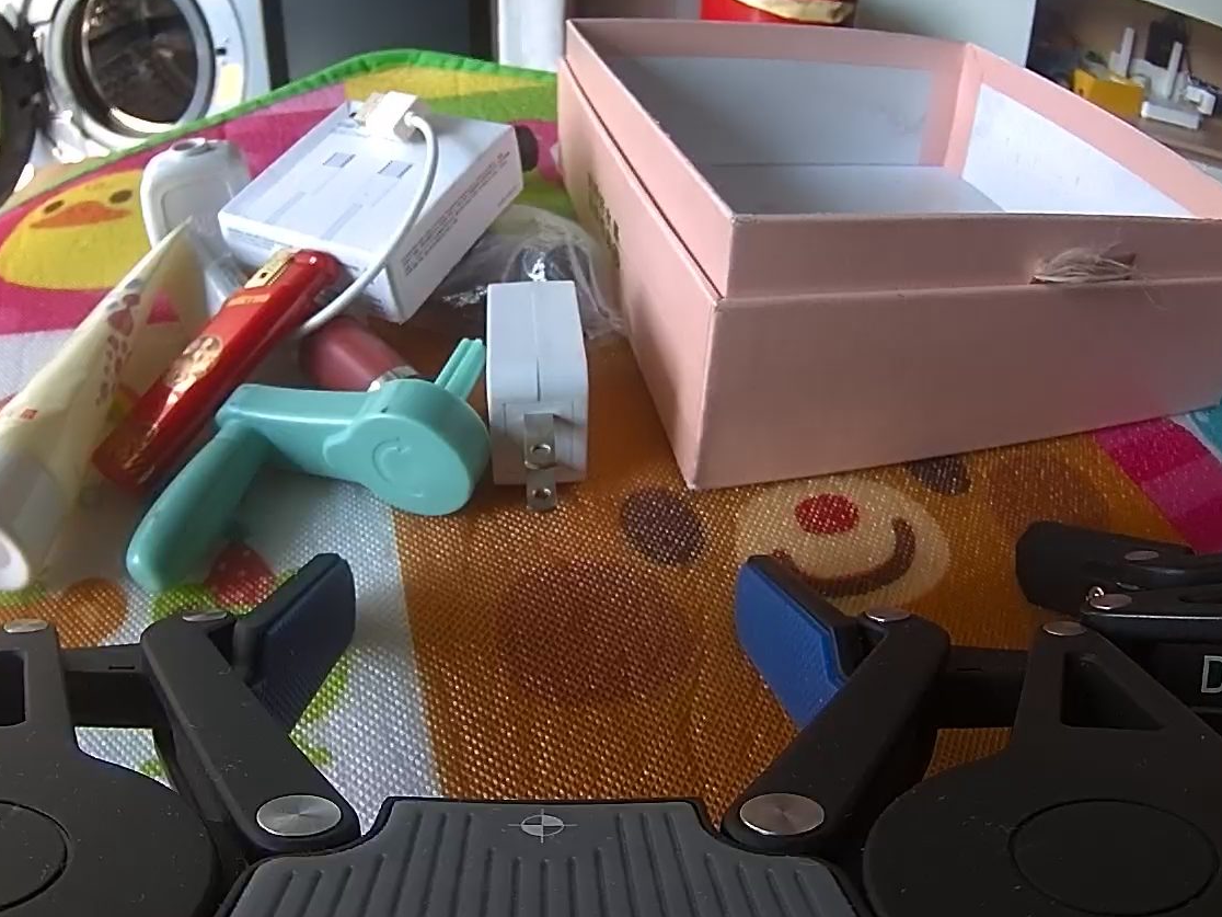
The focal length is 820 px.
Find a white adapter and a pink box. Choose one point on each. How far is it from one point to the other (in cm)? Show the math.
White adapter: at (539, 394), depth: about 17.0 cm
Pink box: at (910, 311), depth: about 16.6 cm
Offset in the image plane: about 8.3 cm
Depth offset = 17.0 - 16.6 = 0.4 cm
Distance = sqrt(offset in the image plane^2 + depth offset^2) = sqrt(8.3^2 + 0.4^2) = 8.3 cm
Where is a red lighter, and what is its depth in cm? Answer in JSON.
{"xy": [277, 296], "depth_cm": 20.7}
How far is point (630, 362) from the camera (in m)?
0.233
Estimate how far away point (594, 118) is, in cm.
25.6
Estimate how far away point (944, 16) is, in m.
1.415
